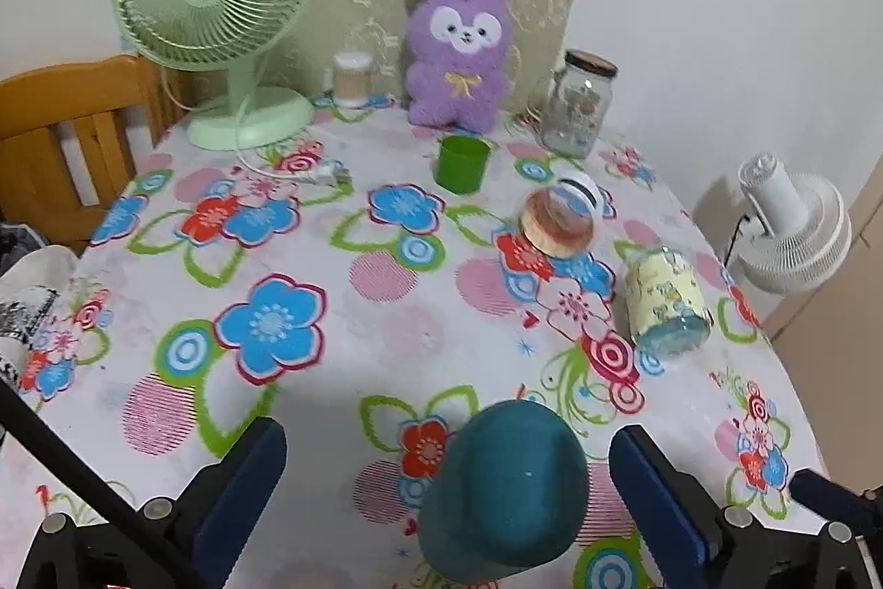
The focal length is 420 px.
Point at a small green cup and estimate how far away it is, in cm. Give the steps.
Position in the image: (460, 163)
Edges: (436, 156), (485, 170)
Size in pixels = sqrt((485 - 436)^2 + (170 - 156)^2) = 51 px
Real size ≈ 5.1 cm
Distance from the camera = focal length * real size / size in pixels = 420 * 5.1 / 51 = 42.0 cm
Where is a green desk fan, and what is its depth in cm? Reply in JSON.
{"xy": [215, 8], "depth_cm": 27.6}
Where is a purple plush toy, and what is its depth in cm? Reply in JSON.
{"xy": [457, 48], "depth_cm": 45.7}
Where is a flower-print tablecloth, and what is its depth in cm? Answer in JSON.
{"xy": [372, 322], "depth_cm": 30.2}
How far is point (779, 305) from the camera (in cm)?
109.4
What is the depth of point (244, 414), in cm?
23.8
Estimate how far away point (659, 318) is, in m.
0.289
